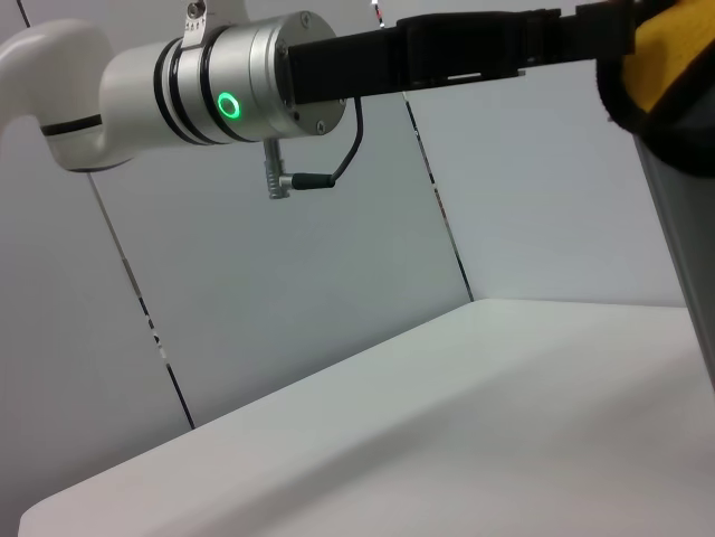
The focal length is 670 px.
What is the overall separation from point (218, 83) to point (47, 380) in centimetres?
50.7

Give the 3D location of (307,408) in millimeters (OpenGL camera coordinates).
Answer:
(-60, -145, -706)

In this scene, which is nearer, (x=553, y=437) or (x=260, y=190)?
(x=553, y=437)

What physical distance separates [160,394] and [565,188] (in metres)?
0.498

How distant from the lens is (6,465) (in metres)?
0.714

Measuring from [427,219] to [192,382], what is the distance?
1.180 feet

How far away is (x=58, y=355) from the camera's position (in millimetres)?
732

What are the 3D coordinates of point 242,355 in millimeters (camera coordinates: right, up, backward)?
(-145, -101, -804)

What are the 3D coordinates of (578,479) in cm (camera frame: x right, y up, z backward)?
(13.0, -12.8, -41.6)

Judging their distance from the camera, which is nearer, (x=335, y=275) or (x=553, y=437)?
(x=553, y=437)

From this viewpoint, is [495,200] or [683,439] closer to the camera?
[683,439]

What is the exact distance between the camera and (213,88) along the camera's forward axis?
1.161 feet

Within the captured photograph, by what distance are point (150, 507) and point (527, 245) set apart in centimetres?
48.2

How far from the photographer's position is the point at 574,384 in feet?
1.807

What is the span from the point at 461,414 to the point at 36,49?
1.330ft

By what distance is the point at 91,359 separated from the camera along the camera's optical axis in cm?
74.5

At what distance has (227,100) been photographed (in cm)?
35.2

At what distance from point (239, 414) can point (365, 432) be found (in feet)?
0.723

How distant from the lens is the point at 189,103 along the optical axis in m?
0.364

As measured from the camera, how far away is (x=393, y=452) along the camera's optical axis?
53.6cm

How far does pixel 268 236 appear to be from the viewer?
81.4 centimetres
